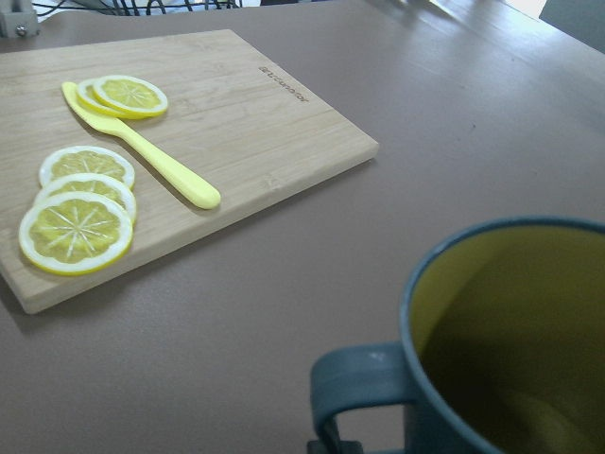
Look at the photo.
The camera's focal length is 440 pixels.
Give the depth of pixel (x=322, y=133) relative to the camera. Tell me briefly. Roughly 16.5 in from the viewpoint.
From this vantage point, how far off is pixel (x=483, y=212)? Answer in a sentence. The depth is 17.1 in.
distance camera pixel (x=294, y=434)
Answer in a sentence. It's 9.2 in away.
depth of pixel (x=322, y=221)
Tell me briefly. Depth: 14.1 in.
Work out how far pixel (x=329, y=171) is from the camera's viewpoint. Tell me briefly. Around 15.4 in.
